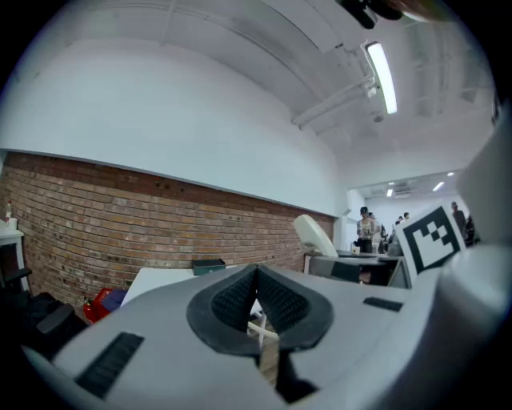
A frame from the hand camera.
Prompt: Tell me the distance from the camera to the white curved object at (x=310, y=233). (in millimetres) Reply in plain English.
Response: The camera sees the white curved object at (x=310, y=233) at a depth of 187 millimeters.

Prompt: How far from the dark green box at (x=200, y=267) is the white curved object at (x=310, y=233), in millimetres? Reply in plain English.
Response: The vector from the white curved object at (x=310, y=233) to the dark green box at (x=200, y=267) has a length of 873 millimeters.

